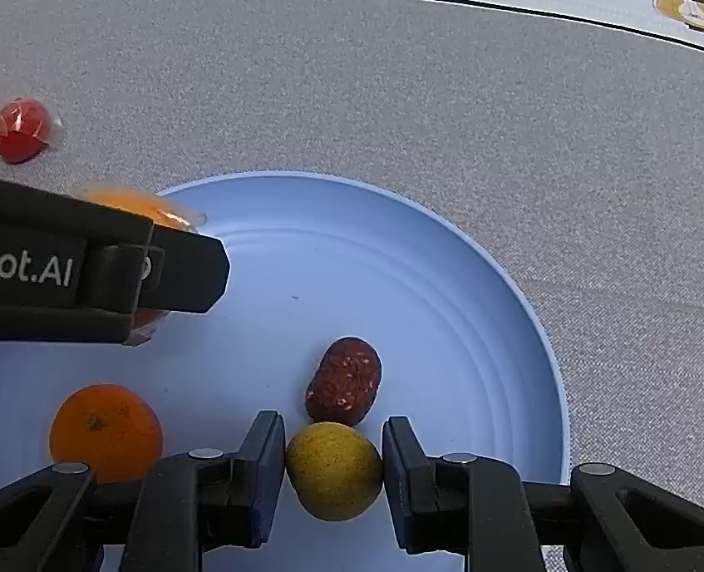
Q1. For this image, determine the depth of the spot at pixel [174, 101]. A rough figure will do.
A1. 0.31 meters

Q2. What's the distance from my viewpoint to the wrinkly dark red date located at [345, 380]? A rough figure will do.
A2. 0.20 meters

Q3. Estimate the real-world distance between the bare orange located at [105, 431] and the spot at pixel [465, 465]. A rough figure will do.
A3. 0.12 meters

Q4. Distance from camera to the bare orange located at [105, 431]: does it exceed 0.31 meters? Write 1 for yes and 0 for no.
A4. 0

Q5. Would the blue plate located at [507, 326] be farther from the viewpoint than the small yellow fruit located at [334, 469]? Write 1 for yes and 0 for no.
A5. 1

